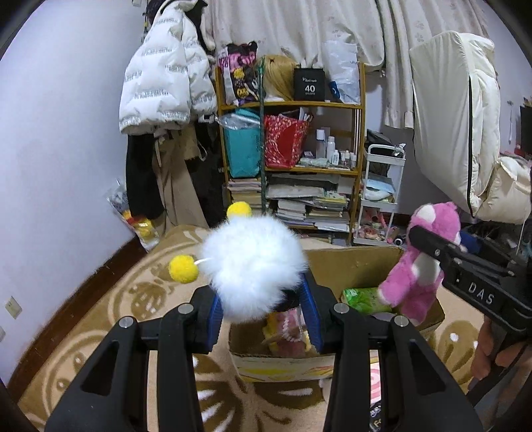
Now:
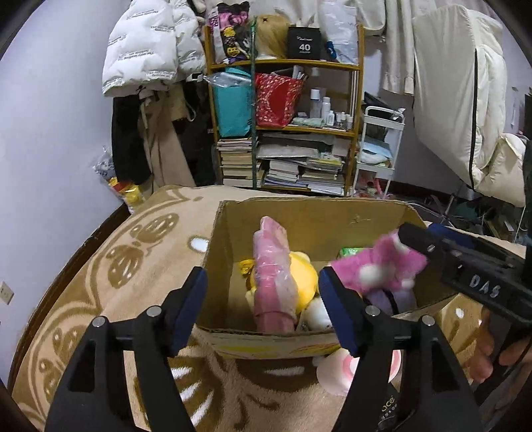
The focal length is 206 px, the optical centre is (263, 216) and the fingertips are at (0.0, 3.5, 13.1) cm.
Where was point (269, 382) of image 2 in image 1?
[282, 401]
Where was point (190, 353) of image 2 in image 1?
[213, 378]
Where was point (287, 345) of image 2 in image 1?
[299, 367]
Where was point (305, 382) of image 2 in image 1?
[313, 400]
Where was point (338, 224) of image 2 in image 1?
[340, 269]
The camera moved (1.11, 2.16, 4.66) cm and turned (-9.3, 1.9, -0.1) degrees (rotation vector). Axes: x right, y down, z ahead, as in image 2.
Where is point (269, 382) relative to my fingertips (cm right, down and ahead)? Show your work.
Match in image 1: (282, 401)
Lens distortion: too large to triangulate
Estimated depth ≈ 16.7 cm
Right of the camera ≈ 0.7 cm
Down from the camera ≈ 17.8 cm
Offset = (right, down, depth) - fingertips = (0.7, 17.8, 16.7) - (0.0, 3.5, 13.1) = (0.7, 14.3, 3.6) cm
Is that point where the fingertips would close? no
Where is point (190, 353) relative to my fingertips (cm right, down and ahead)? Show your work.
Match in image 1: (213, 378)
Lens distortion: too large to triangulate
Estimated depth ≈ 18.4 cm
Right of the camera ≈ -8.3 cm
Down from the camera ≈ 15.5 cm
Offset = (right, down, depth) - fingertips = (-8.3, 15.5, 18.4) - (0.0, 3.5, 13.1) = (-8.3, 12.0, 5.3) cm
Is that point where the fingertips would close? no
